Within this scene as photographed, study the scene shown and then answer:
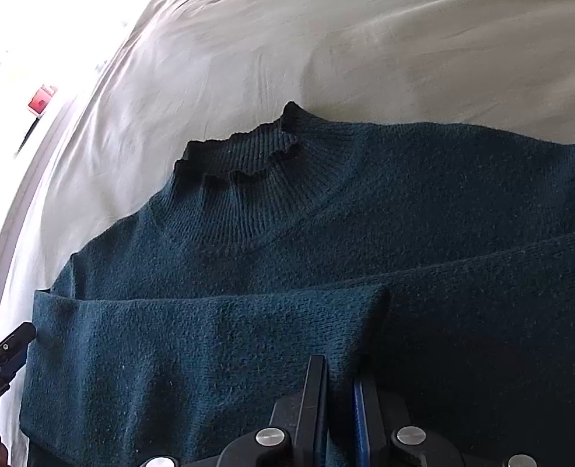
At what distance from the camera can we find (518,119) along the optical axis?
0.470 feet

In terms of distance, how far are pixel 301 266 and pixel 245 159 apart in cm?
9.3

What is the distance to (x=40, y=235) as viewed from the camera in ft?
1.39

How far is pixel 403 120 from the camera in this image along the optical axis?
7.04 inches

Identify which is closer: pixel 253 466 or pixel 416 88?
pixel 253 466

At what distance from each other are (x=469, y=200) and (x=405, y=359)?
0.07 metres

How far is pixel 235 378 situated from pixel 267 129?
15.4cm

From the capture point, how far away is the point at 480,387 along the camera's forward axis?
0.10 metres

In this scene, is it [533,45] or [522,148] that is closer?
[522,148]

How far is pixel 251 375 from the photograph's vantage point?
0.503 feet

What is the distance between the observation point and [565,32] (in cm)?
14.8

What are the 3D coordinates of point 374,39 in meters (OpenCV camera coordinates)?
(0.057, -0.140, 0.226)

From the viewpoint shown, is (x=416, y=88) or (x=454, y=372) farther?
(x=416, y=88)

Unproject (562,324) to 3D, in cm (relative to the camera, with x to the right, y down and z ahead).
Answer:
(9.7, 3.1, 9.8)

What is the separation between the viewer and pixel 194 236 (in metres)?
0.22

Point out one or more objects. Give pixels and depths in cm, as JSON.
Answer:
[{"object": "dark teal knit sweater", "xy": [524, 259], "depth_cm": 11.5}, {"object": "beige bed sheet", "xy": [466, 14], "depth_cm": 19.6}]

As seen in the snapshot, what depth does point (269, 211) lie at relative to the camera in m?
0.20

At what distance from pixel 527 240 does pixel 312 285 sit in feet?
0.32
